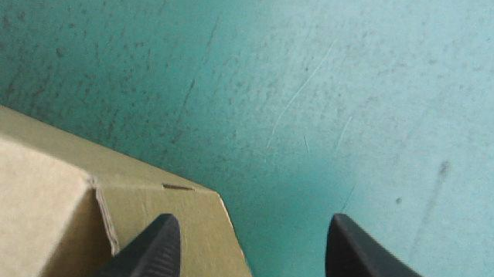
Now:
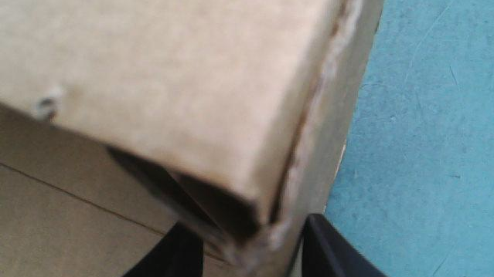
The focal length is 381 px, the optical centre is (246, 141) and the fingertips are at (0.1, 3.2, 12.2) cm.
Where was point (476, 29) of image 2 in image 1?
[330, 102]
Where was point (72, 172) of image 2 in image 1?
out of view
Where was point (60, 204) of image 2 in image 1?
out of view
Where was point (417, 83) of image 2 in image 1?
[277, 149]
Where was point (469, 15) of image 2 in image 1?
[326, 87]
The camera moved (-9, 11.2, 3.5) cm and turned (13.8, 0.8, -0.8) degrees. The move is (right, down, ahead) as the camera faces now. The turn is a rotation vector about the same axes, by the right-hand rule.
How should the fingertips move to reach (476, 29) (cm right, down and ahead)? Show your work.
Match in image 1: (330, 102)
Lens distortion: small
Corrected for the turn = (330, 102) rotated by (-13.8, -0.8, 0.8) degrees = (325, 195)
Disparity in y = 195 - 29 = 166 px
Pixels from centre = 195 - 141 = 54 px
Depth = (focal length · move down - pixels from centre · move ahead) / disparity = (381 · 11.2 - 54 · 3.5) / 166 = (4267.2 - 189) / 166 = 4078.2 / 166 = 24.6 cm
Right of the camera ≈ 14.7 cm
Down from the camera ≈ -7.1 cm
From the fingertips = (right, down, depth) - fingertips = (14.7, -7.1, 24.6) - (0.1, 3.2, 12.2) = (14.6, -10.3, 12.4) cm
If I closed now, would that point be between the fingertips? no
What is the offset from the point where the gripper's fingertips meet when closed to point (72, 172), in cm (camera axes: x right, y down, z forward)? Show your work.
Match in image 1: out of view, so can't triangulate
Depth by eye ≈ 26.8 cm
Right of the camera = (x - centre x) · depth / focal length = (72 - 246) · 26.8 / 381 = -12.2 cm
Down from the camera = (y - centre y) · depth / focal length = (172 - 141) · 26.8 / 381 = 2.2 cm
From the fingertips = (right, down, depth) - fingertips = (-12.2, 2.2, 26.8) - (0.1, 3.2, 12.2) = (-12.3, -1.0, 14.6) cm
If I closed now, would that point be between the fingertips? no
